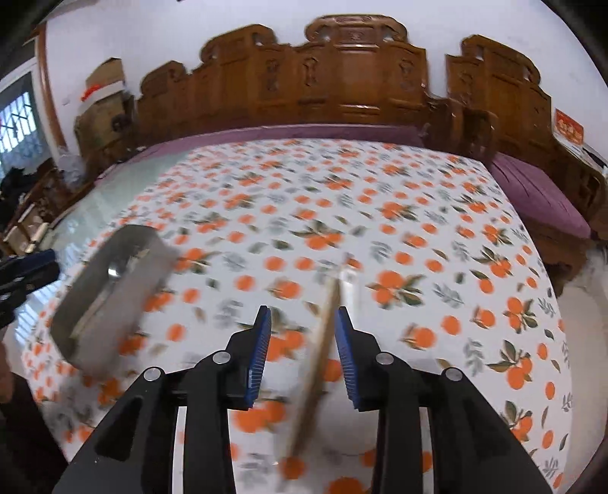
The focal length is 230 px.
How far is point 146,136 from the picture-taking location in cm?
144.4

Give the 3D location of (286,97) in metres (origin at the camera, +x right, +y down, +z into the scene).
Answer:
(-0.086, -0.855, 1.044)

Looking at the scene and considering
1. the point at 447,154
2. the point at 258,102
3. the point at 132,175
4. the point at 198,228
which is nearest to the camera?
the point at 198,228

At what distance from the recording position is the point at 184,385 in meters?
0.064

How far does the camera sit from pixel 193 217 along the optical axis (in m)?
0.360

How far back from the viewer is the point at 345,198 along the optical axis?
347 mm

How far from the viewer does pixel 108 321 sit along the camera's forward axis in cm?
18.0

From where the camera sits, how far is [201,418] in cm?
4.9

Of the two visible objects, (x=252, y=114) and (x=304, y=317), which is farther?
(x=252, y=114)

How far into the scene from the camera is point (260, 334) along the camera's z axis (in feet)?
0.315

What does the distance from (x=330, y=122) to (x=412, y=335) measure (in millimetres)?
1156

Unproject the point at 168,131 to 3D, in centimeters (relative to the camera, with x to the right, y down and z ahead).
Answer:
(-100.5, -93.6, 136.0)

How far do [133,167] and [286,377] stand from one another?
37.56 inches

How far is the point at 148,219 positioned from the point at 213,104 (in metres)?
1.207

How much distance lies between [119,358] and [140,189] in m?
0.509

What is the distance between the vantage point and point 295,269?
25.9 centimetres

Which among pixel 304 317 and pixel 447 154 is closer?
pixel 304 317
